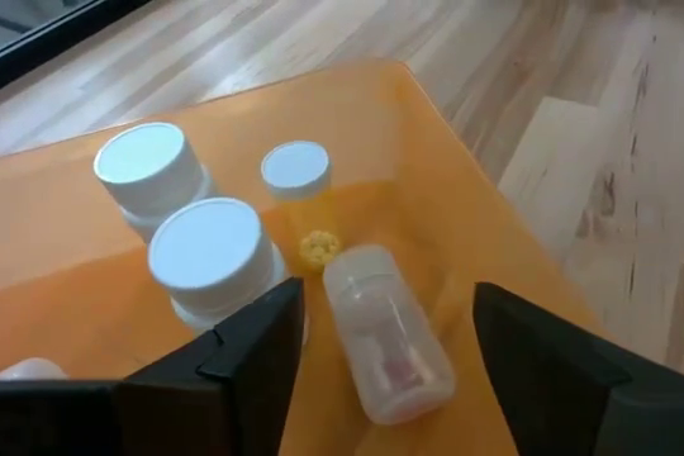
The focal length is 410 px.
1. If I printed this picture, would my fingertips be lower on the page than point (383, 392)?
no
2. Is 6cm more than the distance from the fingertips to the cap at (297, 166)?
no
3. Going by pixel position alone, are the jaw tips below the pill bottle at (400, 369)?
no
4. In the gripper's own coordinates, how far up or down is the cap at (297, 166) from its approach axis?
23mm up
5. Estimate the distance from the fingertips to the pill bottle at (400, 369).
53mm
